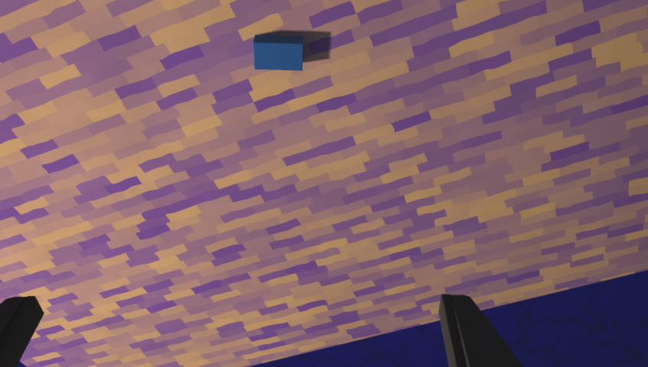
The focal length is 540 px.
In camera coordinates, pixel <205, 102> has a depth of 402 millimetres.
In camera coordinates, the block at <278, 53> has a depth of 365 millimetres.
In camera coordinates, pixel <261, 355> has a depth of 596 millimetres.
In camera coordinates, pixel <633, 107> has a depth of 411 millimetres.
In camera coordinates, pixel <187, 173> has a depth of 441 millimetres.
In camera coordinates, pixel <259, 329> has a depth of 568 millimetres.
